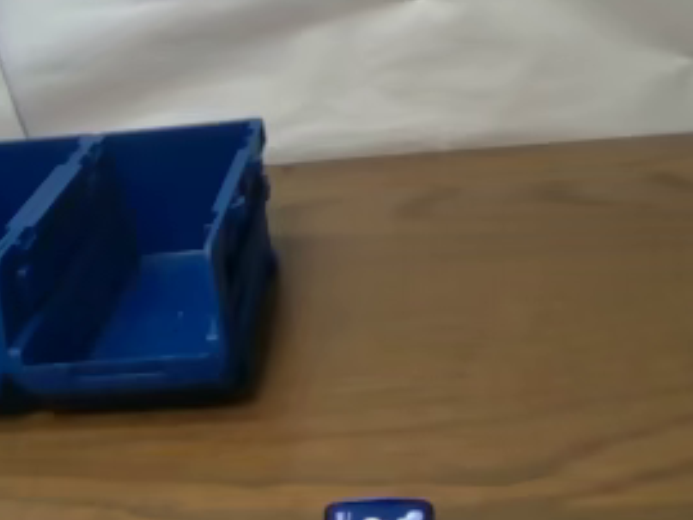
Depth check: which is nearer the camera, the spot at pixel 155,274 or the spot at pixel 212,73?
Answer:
I'd say the spot at pixel 155,274.
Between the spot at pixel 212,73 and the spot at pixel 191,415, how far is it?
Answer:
Looks like 28.8 cm.
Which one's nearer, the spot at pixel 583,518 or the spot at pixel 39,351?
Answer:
It looks like the spot at pixel 583,518 is nearer.
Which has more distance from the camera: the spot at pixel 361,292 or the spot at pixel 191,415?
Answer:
The farther one is the spot at pixel 361,292.
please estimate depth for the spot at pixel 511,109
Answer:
Looks like 59.9 cm.
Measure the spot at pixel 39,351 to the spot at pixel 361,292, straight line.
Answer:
About 16.9 cm, straight-line.
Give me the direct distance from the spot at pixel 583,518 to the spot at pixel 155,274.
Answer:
Best guess: 29.0 cm.
